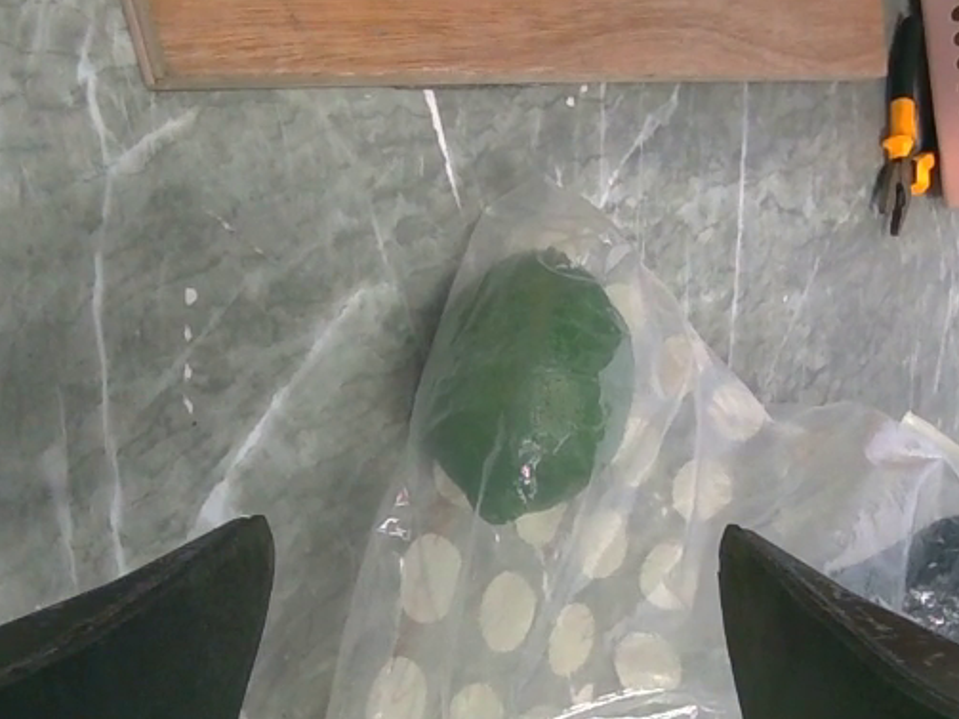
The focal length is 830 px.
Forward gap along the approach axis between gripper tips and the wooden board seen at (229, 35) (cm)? 13.6 cm
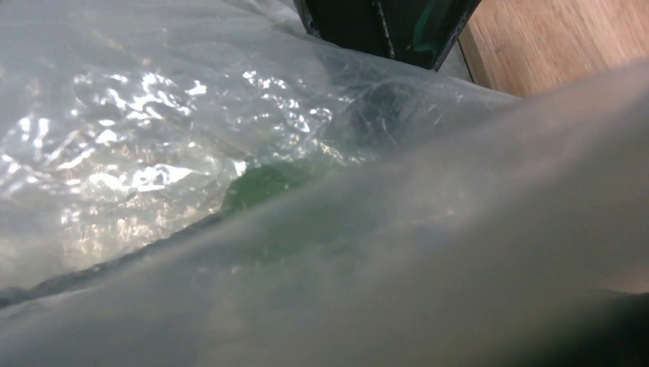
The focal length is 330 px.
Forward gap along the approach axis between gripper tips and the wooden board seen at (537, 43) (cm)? 13.0 cm
